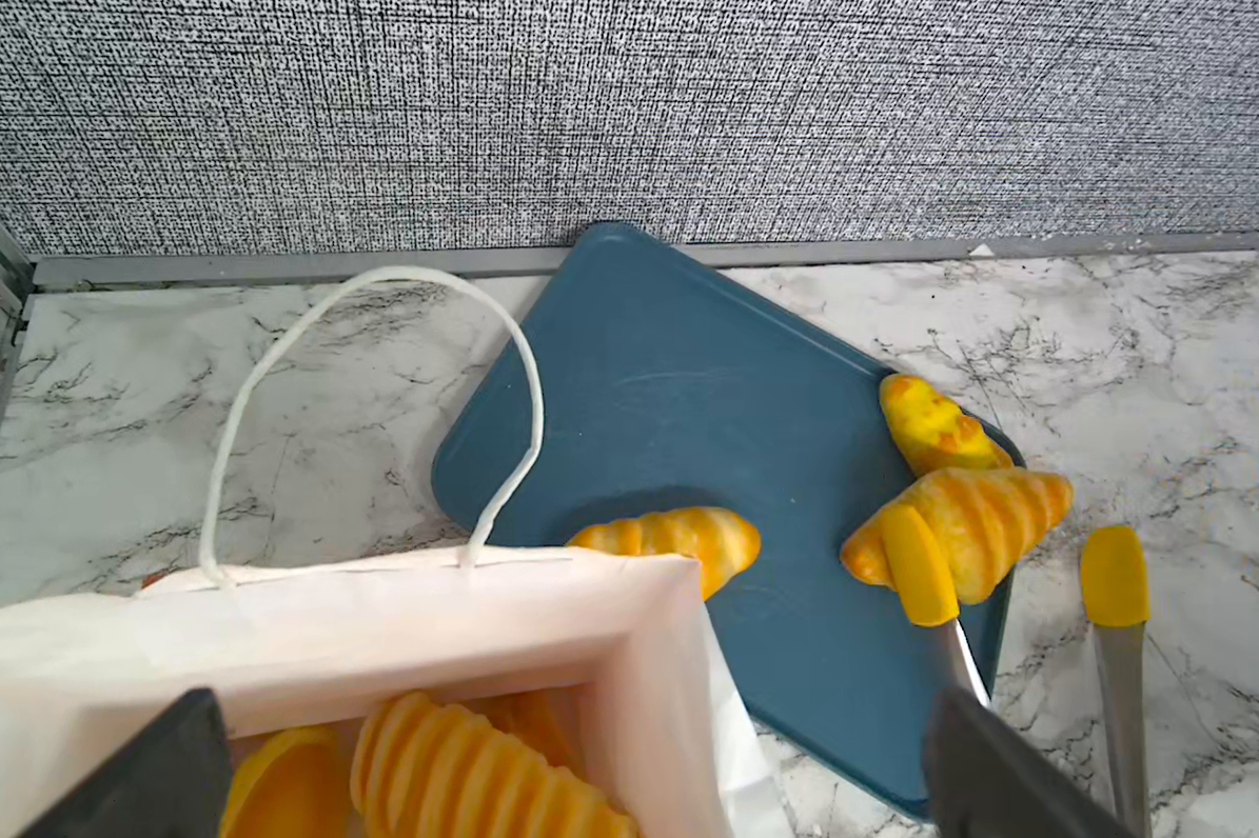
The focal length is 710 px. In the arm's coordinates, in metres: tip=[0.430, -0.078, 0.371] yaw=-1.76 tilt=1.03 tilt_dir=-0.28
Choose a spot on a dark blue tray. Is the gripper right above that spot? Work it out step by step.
Dark blue tray: at (711, 402)
Going straight down, the gripper lands at: (472, 765)
Gap right in the picture ≈ 0.166 m
Gap up in the picture ≈ 0.215 m
Picture right, in the arm's axes = (cos(yaw), sin(yaw)) = (cos(-1.76), sin(-1.76)) = (-0.188, -0.982)
Picture up, in the arm's axes = (-sin(yaw), cos(yaw)) = (0.982, -0.188)
Move = gap right × picture right + gap up × picture up = 0.166 × (-0.188, -0.982) + 0.215 × (0.982, -0.188) = (0.180, -0.203) m
Target = tip + move = (0.430, -0.078) + (0.180, -0.203) = (0.610, -0.281) m
Distance to move = √(0.180² + (-0.203)²) = 0.271 m
Lined up (within 0.02 m)? 0.271 ≥ 0.02, so no
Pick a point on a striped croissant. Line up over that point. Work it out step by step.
Striped croissant: at (711, 534)
Going straight down, the gripper lands at: (472, 765)
Gap right in the picture ≈ 0.136 m
Gap up in the picture ≈ 0.112 m
Picture right, in the arm's axes = (cos(yaw), sin(yaw)) = (cos(-1.76), sin(-1.76)) = (-0.188, -0.982)
Picture up, in the arm's axes = (-sin(yaw), cos(yaw)) = (0.982, -0.188)
Move = gap right × picture right + gap up × picture up = 0.136 × (-0.188, -0.982) + 0.112 × (0.982, -0.188) = (0.084, -0.155) m
Target = tip + move = (0.430, -0.078) + (0.084, -0.155) = (0.514, -0.233) m
Distance to move = √(0.084² + (-0.155)²) = 0.176 m
Lined up before the move (within 0.02 m)? 0.176 ≥ 0.02, so no
